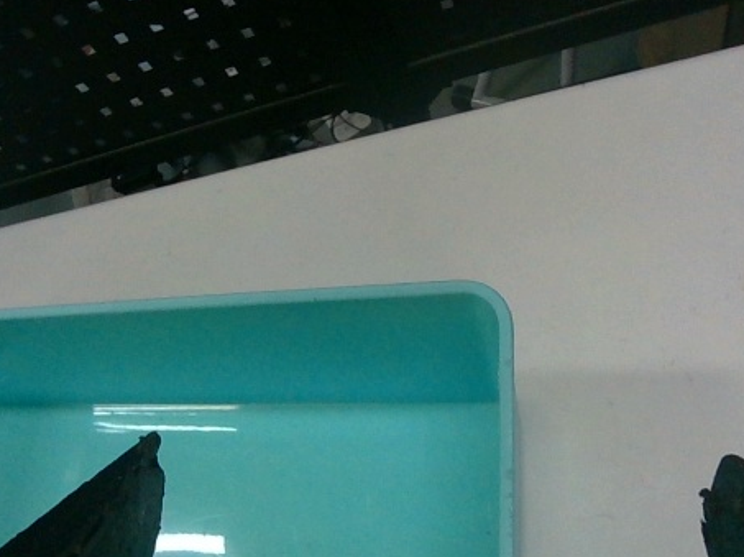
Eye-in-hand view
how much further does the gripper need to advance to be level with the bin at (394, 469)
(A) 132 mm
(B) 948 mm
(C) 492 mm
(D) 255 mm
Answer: (A) 132 mm
